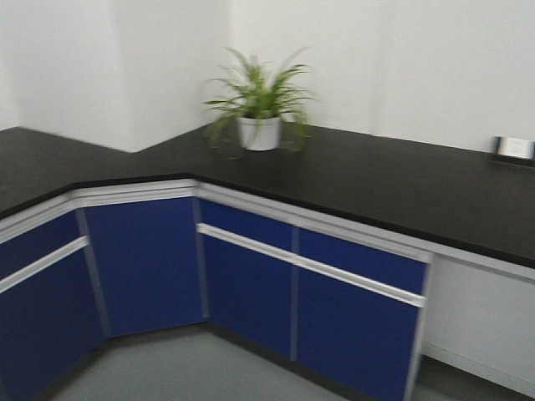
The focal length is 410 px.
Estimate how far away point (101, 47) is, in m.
1.479
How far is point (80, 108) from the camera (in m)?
1.665
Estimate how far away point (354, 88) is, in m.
1.757
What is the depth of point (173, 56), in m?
1.600
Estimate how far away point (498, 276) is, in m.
1.351
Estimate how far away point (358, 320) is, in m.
1.311
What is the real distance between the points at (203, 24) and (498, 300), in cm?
153.3
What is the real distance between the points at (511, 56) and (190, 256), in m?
1.330
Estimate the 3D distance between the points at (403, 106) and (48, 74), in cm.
146.5
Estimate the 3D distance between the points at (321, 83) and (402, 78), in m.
0.348
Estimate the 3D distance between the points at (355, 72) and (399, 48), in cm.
19.7
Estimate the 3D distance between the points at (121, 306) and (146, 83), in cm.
85.7
